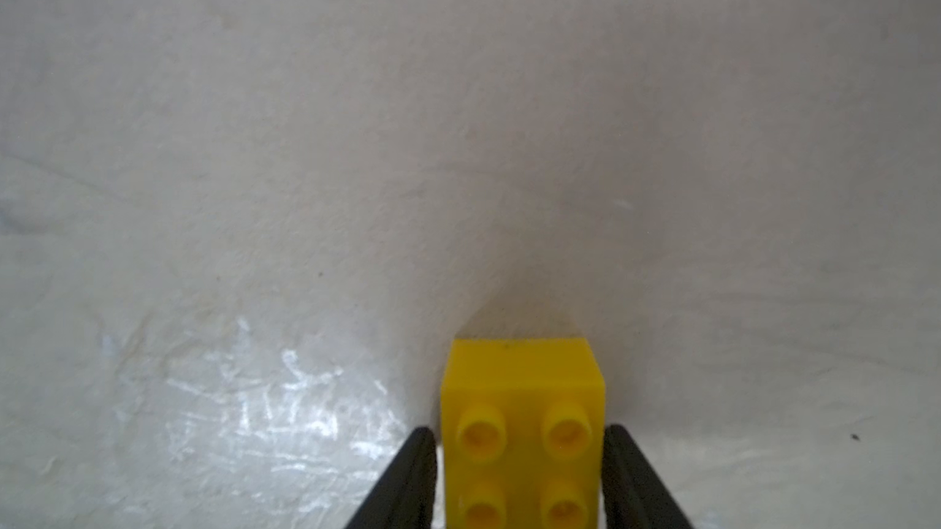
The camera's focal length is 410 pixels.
How far left/right, up/down and in/out from the fingertips is the yellow brick at column 523, row 375? Give it in mm. -> 0 to the right, 24 up, 0 back
